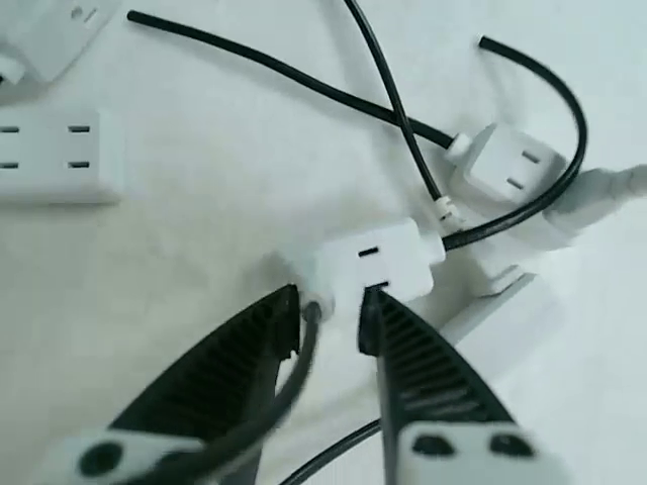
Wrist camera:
depth from camera for the spot at (628, 62)
Give it in mm.
Answer:
It's about 190 mm away.
depth from camera for the small white socket at (376, 262)
Give it in mm.
Answer:
It's about 147 mm away.
depth from camera for the spot at (487, 33)
Give it in mm.
Answer:
It's about 186 mm away.
depth from camera for the spot at (605, 429)
Give it in mm.
Answer:
It's about 176 mm away.
depth from camera for the spot at (505, 361)
Give it in mm.
Answer:
It's about 147 mm away.
depth from camera for the spot at (542, 181)
Give it in mm.
Answer:
It's about 160 mm away.
